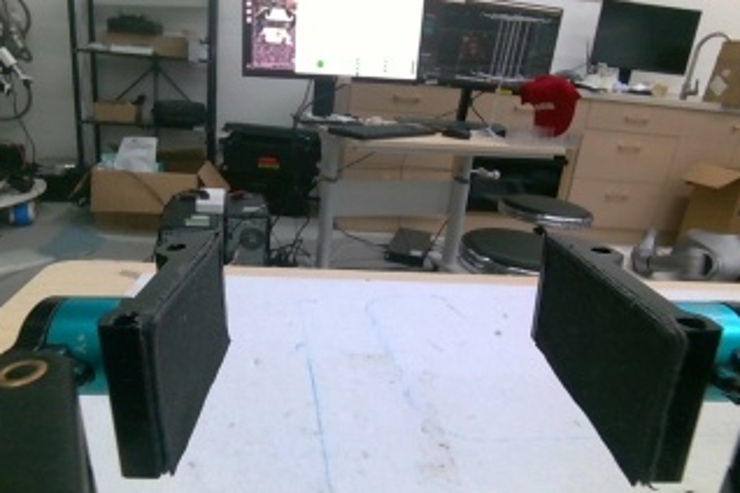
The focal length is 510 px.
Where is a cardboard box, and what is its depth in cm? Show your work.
Pixel: (129, 194)
Opposite edges: (91, 207), (223, 179)
Size in the image = sqrt((223 - 91)^2 + (207 - 179)^2) = 135 px
Actual size ≈ 64.5 cm
Distance from the camera = focal length * actual size / size in the image = 510 * 64.5 / 135 = 243.7 cm
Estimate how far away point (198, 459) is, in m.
0.229
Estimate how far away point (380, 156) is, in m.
2.667
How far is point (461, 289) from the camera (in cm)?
44.6
